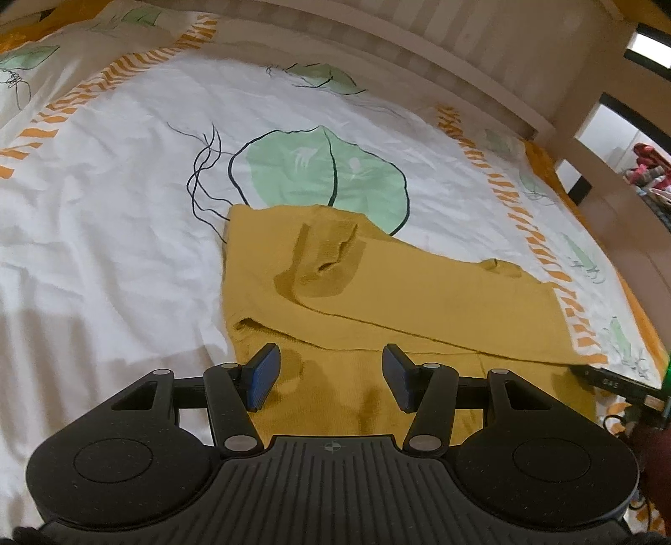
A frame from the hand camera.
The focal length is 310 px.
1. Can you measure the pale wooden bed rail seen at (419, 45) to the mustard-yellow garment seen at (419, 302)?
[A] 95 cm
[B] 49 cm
A
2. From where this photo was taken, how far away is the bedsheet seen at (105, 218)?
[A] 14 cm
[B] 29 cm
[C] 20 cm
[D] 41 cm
C
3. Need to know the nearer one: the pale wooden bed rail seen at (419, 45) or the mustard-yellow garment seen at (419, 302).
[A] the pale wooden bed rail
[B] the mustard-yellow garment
B
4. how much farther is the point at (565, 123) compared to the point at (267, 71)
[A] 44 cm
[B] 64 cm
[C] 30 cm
C
